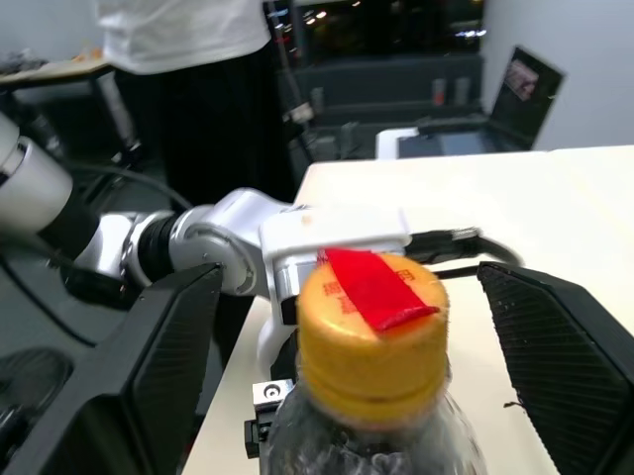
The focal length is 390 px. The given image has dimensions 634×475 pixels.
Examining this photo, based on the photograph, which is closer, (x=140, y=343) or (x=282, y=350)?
(x=140, y=343)

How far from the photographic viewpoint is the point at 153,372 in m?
0.063

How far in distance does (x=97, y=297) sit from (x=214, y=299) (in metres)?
0.269

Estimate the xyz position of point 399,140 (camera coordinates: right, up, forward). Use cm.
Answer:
(24.1, 26.1, 107.0)

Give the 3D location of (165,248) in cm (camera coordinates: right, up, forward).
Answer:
(-10.3, -1.0, 27.6)

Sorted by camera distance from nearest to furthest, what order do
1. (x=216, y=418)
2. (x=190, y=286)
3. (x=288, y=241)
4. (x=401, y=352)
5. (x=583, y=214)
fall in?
(x=401, y=352) → (x=190, y=286) → (x=288, y=241) → (x=216, y=418) → (x=583, y=214)

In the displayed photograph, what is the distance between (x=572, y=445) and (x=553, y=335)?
1.9 centimetres

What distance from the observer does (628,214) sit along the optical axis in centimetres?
44.6

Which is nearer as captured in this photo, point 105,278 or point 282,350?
point 282,350

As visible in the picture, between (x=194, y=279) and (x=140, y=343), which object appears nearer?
(x=140, y=343)

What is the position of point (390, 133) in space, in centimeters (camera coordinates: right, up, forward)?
(22.7, 29.3, 112.1)

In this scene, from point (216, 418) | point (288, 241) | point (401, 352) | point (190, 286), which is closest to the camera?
point (401, 352)

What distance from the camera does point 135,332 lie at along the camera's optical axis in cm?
6.6

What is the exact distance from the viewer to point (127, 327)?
6.7 cm

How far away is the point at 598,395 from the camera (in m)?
0.062

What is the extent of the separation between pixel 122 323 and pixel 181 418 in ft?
0.071

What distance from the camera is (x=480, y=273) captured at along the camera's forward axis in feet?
0.344

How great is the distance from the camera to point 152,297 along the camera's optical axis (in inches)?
2.97

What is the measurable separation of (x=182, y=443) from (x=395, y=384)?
4.3 cm

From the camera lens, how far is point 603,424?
6.1cm

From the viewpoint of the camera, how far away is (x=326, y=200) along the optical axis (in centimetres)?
56.7

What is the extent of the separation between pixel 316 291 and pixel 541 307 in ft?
0.149

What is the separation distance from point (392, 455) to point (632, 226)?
492 millimetres
